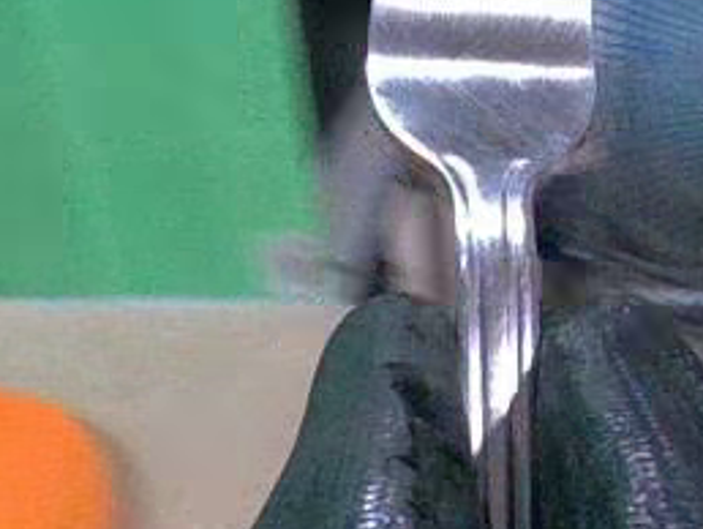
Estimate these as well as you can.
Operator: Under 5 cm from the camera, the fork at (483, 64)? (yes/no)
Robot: no
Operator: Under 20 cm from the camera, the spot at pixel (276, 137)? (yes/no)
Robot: no
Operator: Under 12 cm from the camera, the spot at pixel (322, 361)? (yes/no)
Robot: yes
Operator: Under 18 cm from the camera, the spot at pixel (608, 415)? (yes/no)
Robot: yes
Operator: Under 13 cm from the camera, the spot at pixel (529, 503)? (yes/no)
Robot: yes
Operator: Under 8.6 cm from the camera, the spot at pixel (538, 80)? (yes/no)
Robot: no
